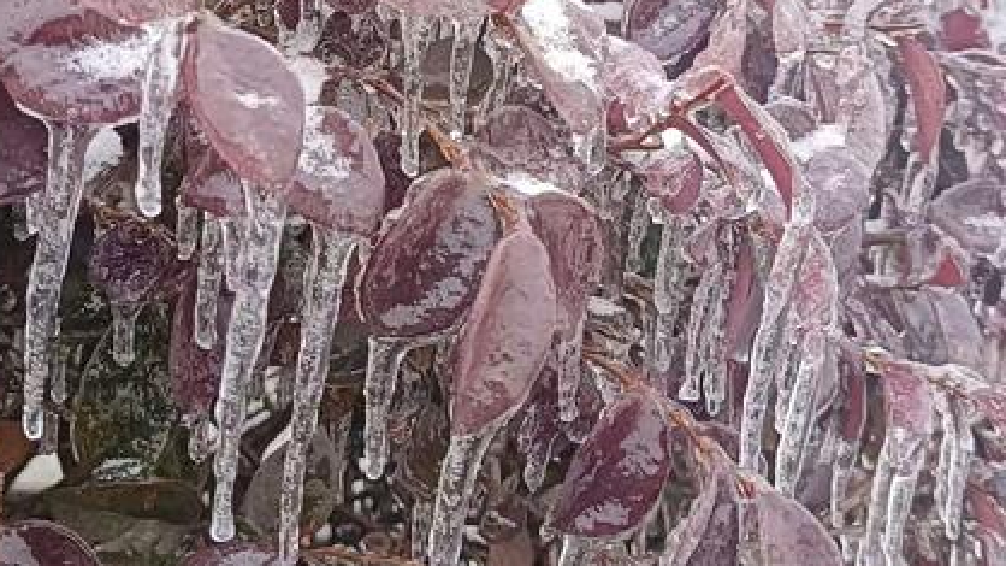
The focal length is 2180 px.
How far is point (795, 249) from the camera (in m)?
0.43
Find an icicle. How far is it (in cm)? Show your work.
Pixel: (244, 348)
Opposite edges: (215, 540), (268, 191)
Size in the image = √((268 - 215)² + (540 - 191)²) = 353 px
Real size ≈ 6.6 cm
Distance = focal length × real size / size in the image = 2180 × 6.6 / 353 = 40.8 cm
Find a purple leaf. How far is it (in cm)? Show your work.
Pixel: (504, 335)
Opposite edges: (475, 432), (535, 234)
Size in the image = √((535 - 475)² + (432 - 234)²) = 207 px
Real size ≈ 3.8 cm
Distance = focal length × real size / size in the image = 2180 × 3.8 / 207 = 40.0 cm
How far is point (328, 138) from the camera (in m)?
0.40
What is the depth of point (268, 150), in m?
0.35
